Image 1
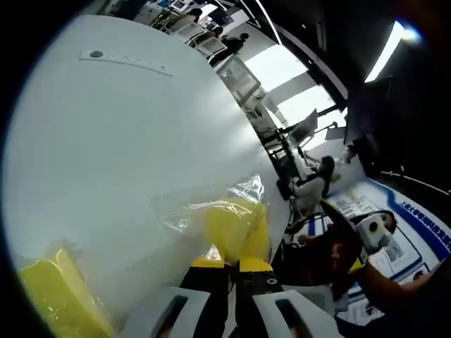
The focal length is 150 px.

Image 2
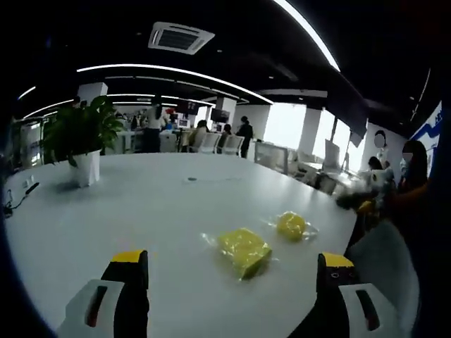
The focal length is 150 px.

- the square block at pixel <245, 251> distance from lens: 9.2 in
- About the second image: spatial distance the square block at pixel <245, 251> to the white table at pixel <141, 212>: 10.3 in
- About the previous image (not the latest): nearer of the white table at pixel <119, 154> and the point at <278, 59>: the white table at pixel <119, 154>
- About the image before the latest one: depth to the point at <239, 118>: 21.9 in
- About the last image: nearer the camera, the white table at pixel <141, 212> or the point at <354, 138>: the white table at pixel <141, 212>
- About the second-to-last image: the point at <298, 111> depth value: 121.4 in
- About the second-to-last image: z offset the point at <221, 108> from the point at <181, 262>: 11.7 in
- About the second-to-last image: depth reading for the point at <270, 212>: 17.1 in
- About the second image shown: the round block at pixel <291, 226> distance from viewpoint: 13.6 in
